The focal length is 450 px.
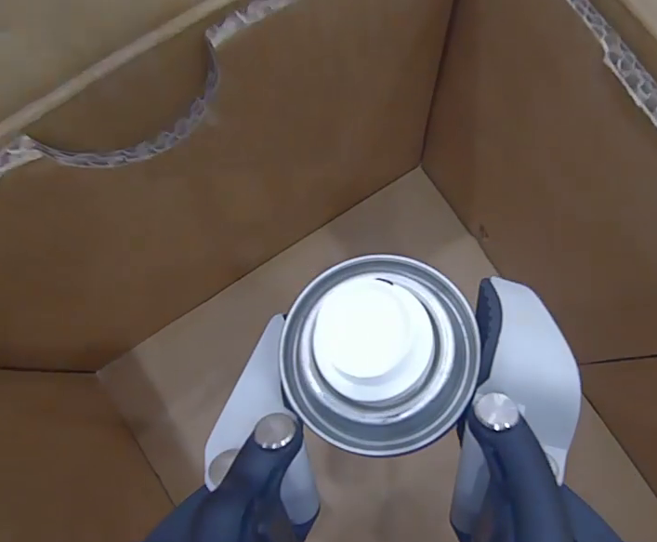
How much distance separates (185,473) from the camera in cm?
23.6

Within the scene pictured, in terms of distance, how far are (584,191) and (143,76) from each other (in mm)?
138

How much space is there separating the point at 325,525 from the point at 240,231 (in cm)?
15.3

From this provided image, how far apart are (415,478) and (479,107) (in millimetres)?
183

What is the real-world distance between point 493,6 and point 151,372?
0.233 m

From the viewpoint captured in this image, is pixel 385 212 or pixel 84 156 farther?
pixel 385 212

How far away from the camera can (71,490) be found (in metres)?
0.190

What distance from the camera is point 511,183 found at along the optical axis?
18.7 centimetres

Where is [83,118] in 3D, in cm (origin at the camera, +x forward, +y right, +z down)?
(12.4, -6.4, -3.8)

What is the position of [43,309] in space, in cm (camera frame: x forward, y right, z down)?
(18.0, -10.8, 1.6)

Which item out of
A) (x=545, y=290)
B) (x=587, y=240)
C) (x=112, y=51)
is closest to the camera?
(x=112, y=51)

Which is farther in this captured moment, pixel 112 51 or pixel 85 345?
pixel 85 345

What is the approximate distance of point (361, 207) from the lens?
0.265 meters

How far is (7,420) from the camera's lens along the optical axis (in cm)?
18.4

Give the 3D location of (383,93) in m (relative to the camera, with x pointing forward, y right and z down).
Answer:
(0.182, 0.019, -0.069)

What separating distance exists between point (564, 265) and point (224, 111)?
14.3 cm

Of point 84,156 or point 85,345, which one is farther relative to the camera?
point 85,345

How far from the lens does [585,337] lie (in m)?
0.190

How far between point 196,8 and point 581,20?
0.100 meters

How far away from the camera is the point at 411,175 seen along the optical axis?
0.879 ft

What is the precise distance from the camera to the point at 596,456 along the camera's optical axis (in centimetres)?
21.8

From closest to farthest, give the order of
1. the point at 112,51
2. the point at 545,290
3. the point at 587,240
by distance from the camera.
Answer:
1. the point at 112,51
2. the point at 587,240
3. the point at 545,290

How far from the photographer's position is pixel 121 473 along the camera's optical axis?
0.725ft
